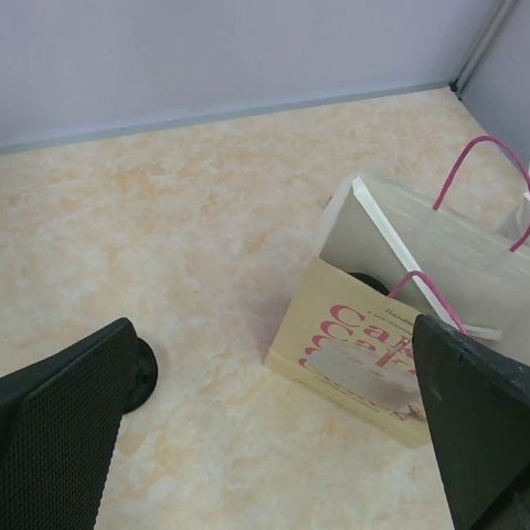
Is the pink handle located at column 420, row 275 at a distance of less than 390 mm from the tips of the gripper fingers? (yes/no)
Yes
